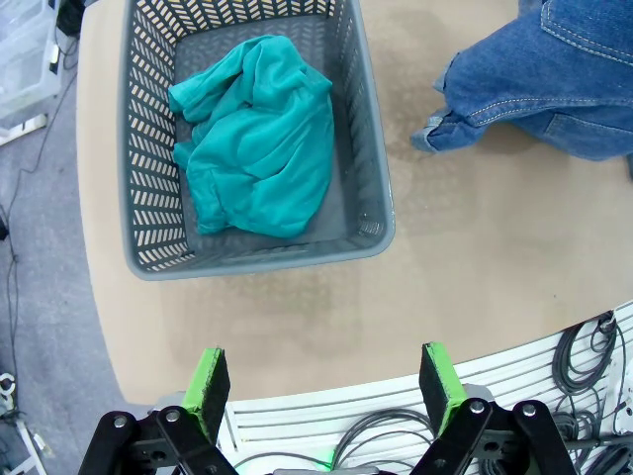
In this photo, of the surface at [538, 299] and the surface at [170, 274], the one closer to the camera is the surface at [170, 274].
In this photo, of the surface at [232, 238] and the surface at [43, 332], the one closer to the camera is the surface at [232, 238].
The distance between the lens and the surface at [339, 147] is 39.0 centimeters.
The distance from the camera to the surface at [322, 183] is 36.2 centimeters.
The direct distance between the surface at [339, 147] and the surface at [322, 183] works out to 5.6 centimeters.
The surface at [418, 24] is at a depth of 39.0 centimeters.
